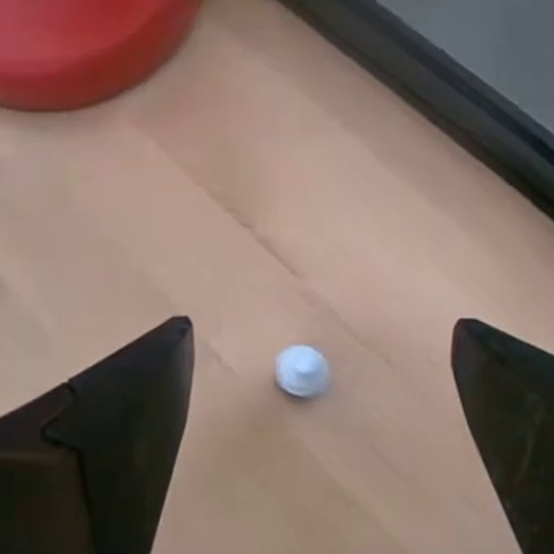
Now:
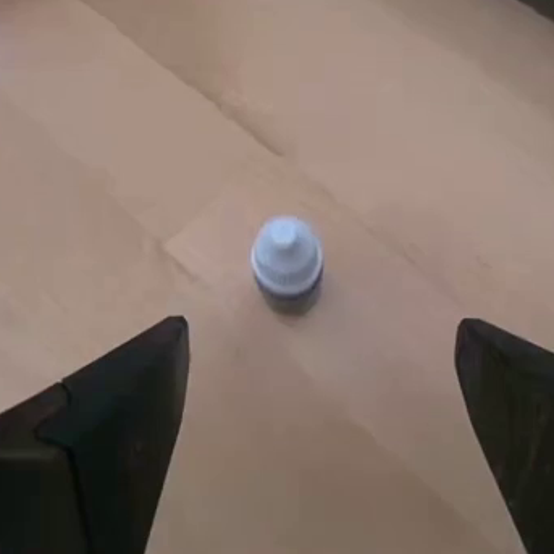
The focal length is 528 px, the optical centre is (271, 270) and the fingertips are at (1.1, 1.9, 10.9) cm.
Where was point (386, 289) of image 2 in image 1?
[373, 390]
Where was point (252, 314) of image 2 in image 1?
[271, 402]
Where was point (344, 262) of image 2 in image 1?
[343, 368]
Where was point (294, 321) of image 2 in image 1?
[302, 410]
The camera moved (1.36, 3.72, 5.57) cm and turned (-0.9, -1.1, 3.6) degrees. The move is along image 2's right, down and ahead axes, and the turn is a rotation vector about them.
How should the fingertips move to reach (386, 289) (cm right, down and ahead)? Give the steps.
Match in image 1: (373, 390)
Lens distortion: small
With the camera's turn undone = (373, 390) rotated by (0.9, 1.1, -3.6) degrees = (390, 375)
Parallax in y = 375 − 289 = 86 px
Pixels from centre = 375 − 270 = 105 px
Depth = (focal length × move down − pixels from centre × move ahead) ÷ parallax = (528 × 3.72 − 105 × 5.57) ÷ 86 = (1964.16 − 584.85) ÷ 86 = 1379.31 ÷ 86 = 16.0 cm
Right of the camera = (x − centre x) × depth ÷ focal length = (386 − 271) × 16.0 ÷ 528 = 3.5 cm
Down from the camera = (y − centre y) × depth ÷ focal length = (289 − 270) × 16.0 ÷ 528 = 0.6 cm
Offset = (right, down, depth) − fingertips = (3.5, 0.6, 16.0) − (1.1, 1.9, 10.9) = (2.4, -1.3, 5.1) cm
Between the fingers? no
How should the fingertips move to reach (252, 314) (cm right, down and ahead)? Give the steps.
Match in image 1: (271, 402)
Lens distortion: small
With the camera's turn undone = (271, 402) rotated by (0.9, 1.1, -3.6) degrees = (289, 393)
Parallax in y = 393 − 314 = 79 px
Pixels from centre = 393 − 270 = 123 px
Depth = (focal length × move down − pixels from centre × move ahead) ÷ parallax = (528 × 3.72 − 123 × 5.57) ÷ 79 = (1964.16 − 685.11) ÷ 79 = 1279.05 ÷ 79 = 16.2 cm
Right of the camera = (x − centre x) × depth ÷ focal length = (252 − 271) × 16.2 ÷ 528 = -0.6 cm
Down from the camera = (y − centre y) × depth ÷ focal length = (314 − 270) × 16.2 ÷ 528 = 1.3 cm
Offset = (right, down, depth) − fingertips = (-0.6, 1.3, 16.2) − (1.1, 1.9, 10.9) = (-1.7, -0.6, 5.3) cm
Between the fingers? no
